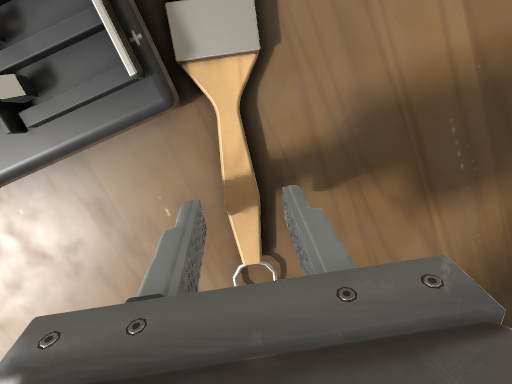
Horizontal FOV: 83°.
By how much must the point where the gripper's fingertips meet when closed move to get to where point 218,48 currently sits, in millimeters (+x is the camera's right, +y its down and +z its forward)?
(-12, -84, -14)

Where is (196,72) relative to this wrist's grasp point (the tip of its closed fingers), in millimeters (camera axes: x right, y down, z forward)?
(-25, -73, -10)

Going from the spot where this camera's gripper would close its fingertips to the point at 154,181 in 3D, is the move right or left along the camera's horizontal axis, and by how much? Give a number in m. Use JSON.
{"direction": "left", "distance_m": 0.056}

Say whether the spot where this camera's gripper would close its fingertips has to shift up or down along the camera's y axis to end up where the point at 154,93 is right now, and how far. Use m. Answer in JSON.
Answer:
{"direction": "up", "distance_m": 0.058}

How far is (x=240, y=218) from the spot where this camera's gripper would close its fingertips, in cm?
1.4

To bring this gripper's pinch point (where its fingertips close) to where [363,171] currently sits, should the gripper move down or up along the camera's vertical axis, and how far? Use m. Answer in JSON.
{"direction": "up", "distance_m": 0.022}

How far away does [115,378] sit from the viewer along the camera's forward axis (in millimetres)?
59

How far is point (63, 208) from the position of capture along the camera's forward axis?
0.590 feet

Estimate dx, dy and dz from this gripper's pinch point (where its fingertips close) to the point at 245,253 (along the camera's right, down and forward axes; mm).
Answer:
(0, 30, 17)

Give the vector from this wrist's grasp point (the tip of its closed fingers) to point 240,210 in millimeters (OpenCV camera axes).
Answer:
(-2, 2, 10)

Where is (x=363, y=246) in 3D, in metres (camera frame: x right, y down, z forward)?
(0.074, 0.037, 0.196)

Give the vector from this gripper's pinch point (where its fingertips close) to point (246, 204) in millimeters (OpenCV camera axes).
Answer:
(1, -2, 9)

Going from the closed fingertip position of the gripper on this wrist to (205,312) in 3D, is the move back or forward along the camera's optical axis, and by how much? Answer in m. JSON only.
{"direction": "back", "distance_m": 0.094}

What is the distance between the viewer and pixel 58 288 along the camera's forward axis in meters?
0.193

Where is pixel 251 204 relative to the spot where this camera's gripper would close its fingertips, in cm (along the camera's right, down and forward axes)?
(0.4, -0.2, 1.0)

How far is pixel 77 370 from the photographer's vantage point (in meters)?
0.060

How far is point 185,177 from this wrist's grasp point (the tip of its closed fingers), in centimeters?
4.4

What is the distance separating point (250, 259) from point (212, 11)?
14.0cm
